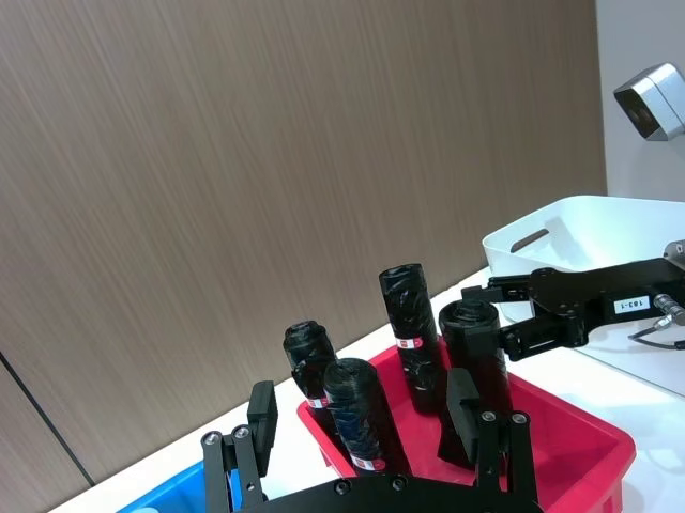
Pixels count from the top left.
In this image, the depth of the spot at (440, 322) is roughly 331 mm.
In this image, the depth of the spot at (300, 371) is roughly 368 mm.
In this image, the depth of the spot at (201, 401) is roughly 557 mm.
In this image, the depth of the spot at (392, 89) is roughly 593 mm.
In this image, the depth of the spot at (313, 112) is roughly 550 mm.
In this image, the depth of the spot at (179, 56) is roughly 469 mm.
